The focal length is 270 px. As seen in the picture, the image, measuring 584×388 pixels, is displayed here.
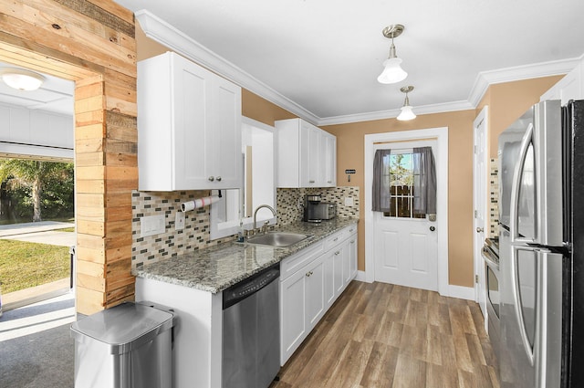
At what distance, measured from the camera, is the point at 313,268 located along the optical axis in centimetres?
255

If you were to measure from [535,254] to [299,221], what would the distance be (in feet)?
9.12

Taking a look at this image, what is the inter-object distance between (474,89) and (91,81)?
343 centimetres

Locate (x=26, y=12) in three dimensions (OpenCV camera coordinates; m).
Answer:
(-1.22, -0.83, 1.26)

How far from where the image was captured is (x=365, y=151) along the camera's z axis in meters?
4.02

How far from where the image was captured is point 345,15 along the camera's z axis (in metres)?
1.70

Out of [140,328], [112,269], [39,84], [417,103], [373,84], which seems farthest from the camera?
[417,103]

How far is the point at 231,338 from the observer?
1.50 metres

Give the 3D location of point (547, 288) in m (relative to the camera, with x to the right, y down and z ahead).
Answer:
(1.00, 0.37, 1.08)

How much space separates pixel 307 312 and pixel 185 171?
5.37 feet

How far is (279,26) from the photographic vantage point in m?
1.81

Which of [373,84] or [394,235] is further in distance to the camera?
[394,235]

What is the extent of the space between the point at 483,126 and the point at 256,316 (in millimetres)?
2982

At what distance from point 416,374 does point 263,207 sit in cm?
196

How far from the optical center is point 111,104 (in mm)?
1601

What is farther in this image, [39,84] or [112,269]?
[39,84]

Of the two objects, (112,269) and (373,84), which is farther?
(373,84)

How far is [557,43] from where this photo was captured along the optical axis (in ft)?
6.70

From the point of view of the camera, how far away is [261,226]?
2902 mm

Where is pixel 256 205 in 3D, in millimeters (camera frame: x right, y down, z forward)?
(-386, 130, 3020)

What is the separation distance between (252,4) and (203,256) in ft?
5.38

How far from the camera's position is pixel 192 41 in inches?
77.4

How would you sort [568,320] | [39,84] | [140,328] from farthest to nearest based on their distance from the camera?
[39,84] > [140,328] > [568,320]
